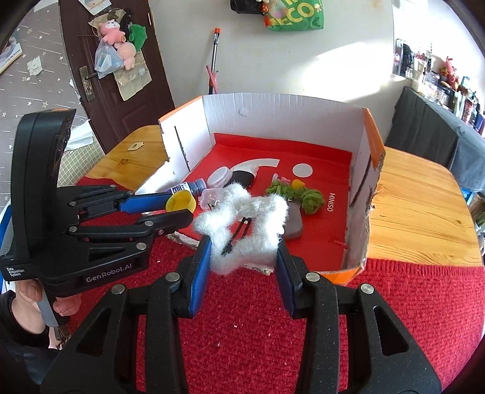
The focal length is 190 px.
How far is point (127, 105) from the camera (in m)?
1.132
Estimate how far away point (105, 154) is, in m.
1.053
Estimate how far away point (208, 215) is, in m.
0.125
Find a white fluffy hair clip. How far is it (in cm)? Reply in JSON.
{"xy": [256, 249], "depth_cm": 10.6}
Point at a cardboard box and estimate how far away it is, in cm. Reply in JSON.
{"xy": [212, 131], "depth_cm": 35.4}
